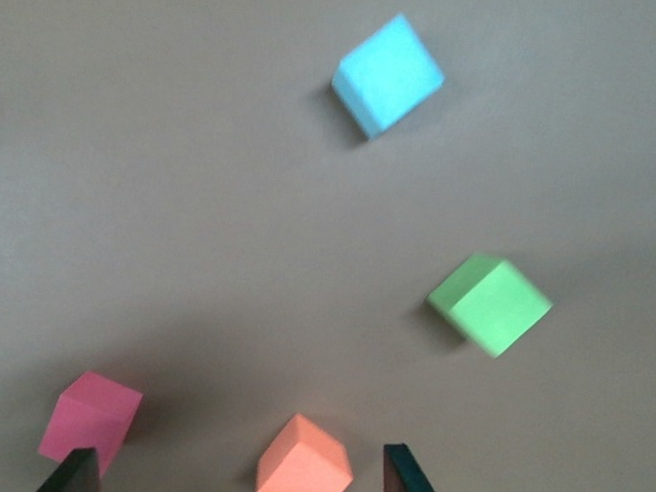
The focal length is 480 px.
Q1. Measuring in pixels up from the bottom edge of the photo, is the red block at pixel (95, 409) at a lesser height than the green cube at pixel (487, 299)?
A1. yes

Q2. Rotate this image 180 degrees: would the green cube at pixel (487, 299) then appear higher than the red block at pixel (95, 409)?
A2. no

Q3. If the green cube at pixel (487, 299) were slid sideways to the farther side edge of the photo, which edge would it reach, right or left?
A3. left

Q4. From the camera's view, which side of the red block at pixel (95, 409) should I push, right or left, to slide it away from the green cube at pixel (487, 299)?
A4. right

